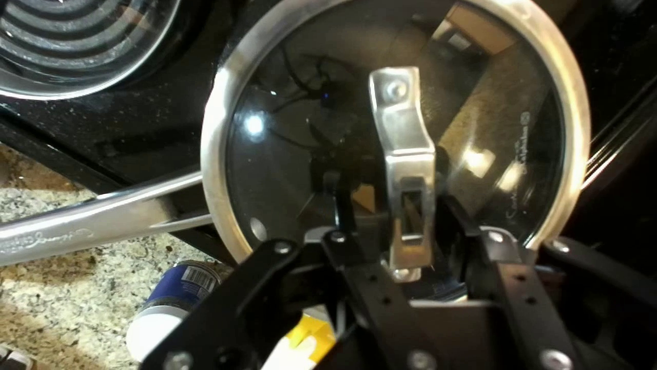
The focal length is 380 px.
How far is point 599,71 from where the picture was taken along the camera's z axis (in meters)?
0.297

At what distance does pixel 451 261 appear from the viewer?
6.04 inches

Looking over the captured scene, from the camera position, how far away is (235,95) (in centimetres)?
16.4

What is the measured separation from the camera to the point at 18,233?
196 millimetres

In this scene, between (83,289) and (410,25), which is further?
(83,289)

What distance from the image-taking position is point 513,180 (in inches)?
7.86

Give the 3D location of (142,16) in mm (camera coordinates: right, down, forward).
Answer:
(-126, -113, 251)

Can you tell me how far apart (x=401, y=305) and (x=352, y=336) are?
0.013 meters

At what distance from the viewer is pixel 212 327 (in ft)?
0.284

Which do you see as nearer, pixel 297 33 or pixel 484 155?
pixel 297 33

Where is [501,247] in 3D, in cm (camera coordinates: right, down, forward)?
(5.5, 2.0, 12.2)

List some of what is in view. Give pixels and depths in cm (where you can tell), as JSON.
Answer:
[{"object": "clear glass lid", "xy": [287, 112]}, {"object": "silver strap handle", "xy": [403, 128], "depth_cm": 14.9}]

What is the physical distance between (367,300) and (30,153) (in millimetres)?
318

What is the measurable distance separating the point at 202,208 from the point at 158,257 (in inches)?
9.13

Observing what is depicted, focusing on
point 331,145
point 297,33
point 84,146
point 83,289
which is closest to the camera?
point 297,33

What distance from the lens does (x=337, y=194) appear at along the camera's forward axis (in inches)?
6.44

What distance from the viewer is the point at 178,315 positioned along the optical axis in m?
0.333
